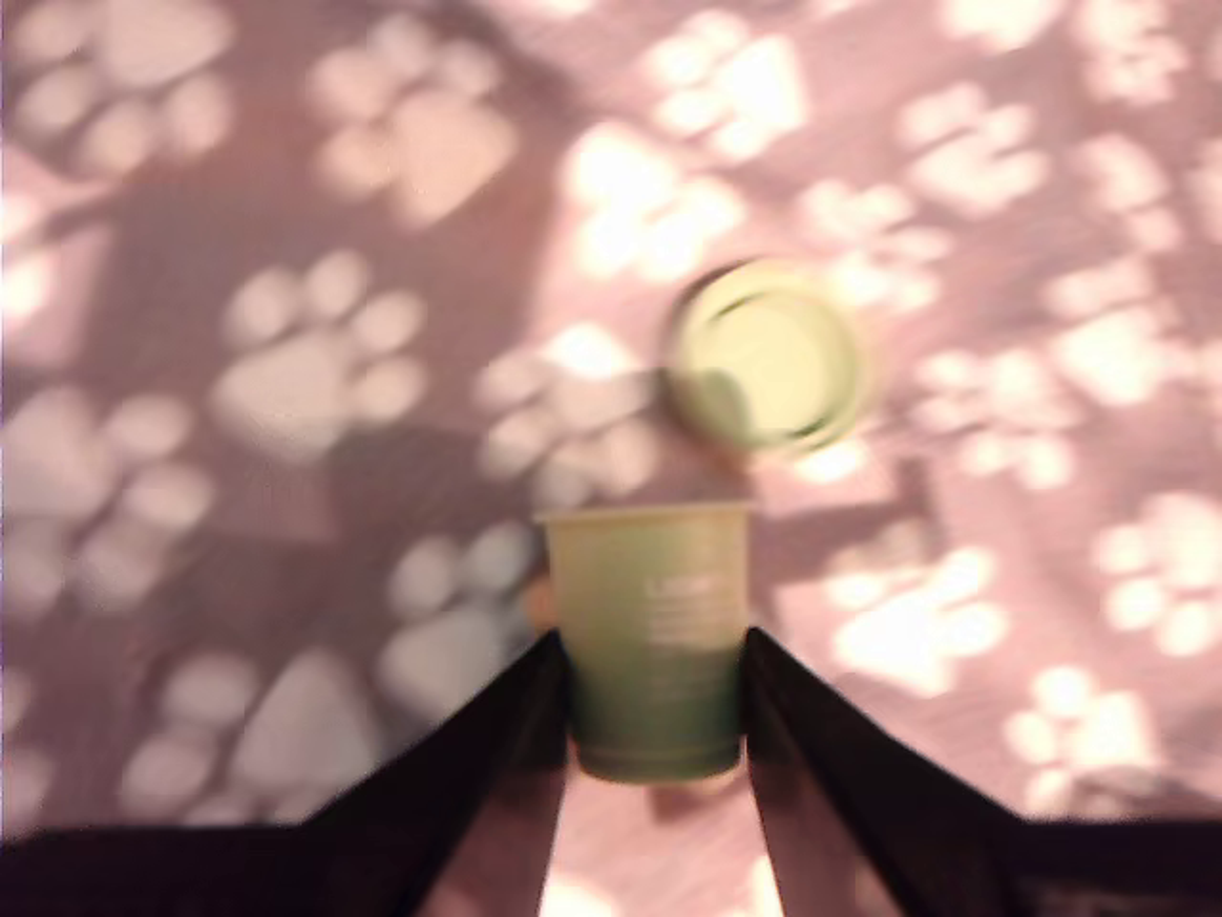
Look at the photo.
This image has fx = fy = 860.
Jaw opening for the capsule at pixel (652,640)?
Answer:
approx. 2.4 cm
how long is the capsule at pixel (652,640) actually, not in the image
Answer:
approx. 3.6 cm
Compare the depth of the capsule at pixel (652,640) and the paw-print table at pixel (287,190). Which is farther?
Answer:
the paw-print table
